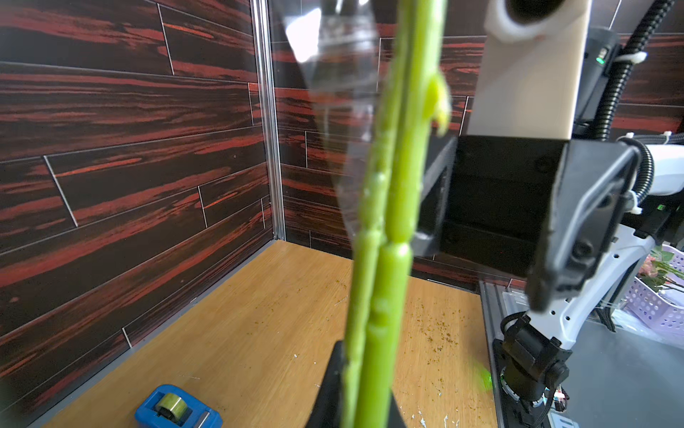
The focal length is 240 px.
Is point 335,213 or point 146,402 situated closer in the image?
point 146,402

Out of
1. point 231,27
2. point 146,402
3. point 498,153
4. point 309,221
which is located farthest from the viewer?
point 309,221

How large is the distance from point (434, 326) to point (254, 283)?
49.1cm

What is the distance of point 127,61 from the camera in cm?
40.7

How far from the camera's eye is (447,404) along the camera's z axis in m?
0.435

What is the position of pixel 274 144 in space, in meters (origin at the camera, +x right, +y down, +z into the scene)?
(-0.246, -0.215, 0.771)

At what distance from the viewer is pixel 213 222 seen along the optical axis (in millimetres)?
635

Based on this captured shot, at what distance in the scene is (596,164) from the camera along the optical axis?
99mm

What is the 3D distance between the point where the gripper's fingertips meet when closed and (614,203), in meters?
0.129

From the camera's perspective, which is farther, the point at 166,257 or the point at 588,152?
the point at 166,257

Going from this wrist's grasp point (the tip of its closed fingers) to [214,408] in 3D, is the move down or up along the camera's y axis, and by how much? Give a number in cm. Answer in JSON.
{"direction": "down", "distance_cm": 26.0}

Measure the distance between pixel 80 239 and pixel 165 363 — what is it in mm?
263

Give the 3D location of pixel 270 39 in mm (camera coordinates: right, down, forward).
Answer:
(-220, -459, 661)

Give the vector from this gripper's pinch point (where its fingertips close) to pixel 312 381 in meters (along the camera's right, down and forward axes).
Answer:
(-0.074, 0.247, 0.365)

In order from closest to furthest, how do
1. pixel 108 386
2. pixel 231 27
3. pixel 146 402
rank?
pixel 146 402 → pixel 108 386 → pixel 231 27

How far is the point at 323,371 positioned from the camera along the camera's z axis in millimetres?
477

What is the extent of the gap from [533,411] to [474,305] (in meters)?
0.252

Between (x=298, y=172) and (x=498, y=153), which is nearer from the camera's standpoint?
(x=498, y=153)

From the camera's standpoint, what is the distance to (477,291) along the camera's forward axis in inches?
27.93

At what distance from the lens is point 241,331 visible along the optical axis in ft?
1.782

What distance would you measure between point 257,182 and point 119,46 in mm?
409

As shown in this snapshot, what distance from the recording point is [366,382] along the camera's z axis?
0.056 metres

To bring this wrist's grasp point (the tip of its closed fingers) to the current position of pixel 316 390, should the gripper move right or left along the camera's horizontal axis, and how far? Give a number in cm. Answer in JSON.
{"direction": "left", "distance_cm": 6.4}

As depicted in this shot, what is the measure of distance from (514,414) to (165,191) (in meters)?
0.779

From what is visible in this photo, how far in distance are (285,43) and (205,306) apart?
0.682m

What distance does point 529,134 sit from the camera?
0.414 ft

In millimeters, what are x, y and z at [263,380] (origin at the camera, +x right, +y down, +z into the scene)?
(-167, 293, 457)
